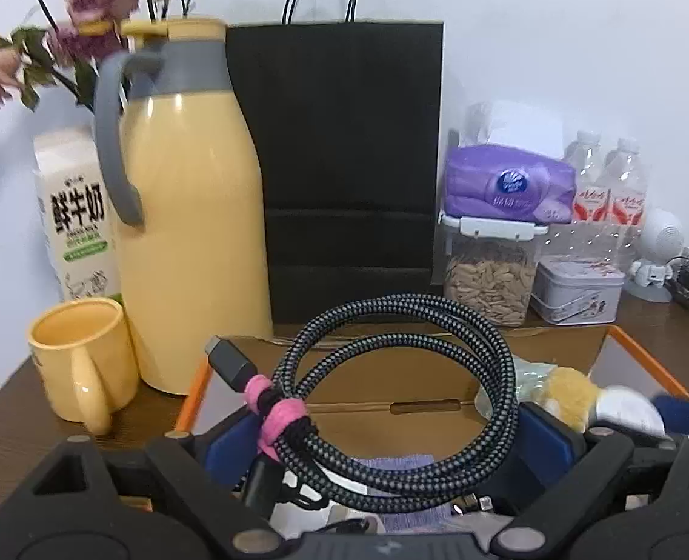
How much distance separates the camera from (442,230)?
19.09 inches

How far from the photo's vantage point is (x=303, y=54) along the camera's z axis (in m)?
0.42

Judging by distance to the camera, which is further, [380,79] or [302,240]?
[302,240]

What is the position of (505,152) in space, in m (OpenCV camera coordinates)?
(0.164, -0.134, 0.437)

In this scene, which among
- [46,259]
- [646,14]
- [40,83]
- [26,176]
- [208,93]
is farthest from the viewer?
[46,259]

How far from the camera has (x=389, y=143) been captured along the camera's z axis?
0.44 m

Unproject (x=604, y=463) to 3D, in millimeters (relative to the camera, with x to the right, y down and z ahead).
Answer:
(52, 37, 75)

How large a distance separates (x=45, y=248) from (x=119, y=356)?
1.263ft

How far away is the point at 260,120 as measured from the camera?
1.450 feet

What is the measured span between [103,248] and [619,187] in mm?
636

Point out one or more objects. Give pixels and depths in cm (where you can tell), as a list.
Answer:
- white cap [631, 408]
- coiled black-and-grey braided cable [406, 354]
- yellow jug [188, 208]: 32.2 cm

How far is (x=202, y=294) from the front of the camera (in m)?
0.35

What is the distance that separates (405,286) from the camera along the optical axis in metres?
0.49

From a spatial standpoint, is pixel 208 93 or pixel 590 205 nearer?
pixel 208 93

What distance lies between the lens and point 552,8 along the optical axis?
47.0 centimetres

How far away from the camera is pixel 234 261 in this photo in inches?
14.20

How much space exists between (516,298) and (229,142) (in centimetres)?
33.5

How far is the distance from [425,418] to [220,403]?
16.0cm
